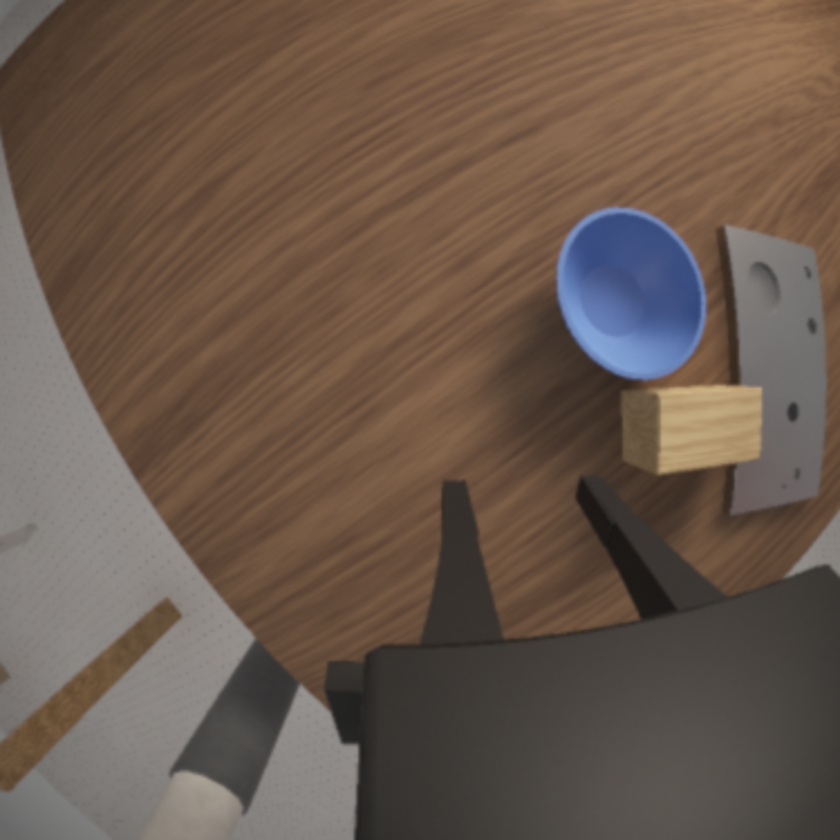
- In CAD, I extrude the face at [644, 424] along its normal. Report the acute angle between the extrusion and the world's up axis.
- 90 deg.
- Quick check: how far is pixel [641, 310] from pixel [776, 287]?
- 5 inches.
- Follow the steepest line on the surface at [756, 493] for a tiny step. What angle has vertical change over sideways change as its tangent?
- 0 deg.
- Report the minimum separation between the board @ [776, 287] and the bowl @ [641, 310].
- 2 inches.
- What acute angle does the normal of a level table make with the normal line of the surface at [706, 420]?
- 0 deg.
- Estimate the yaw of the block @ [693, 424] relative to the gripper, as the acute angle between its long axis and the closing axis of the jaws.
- 4 deg.
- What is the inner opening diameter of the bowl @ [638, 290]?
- 3 inches.
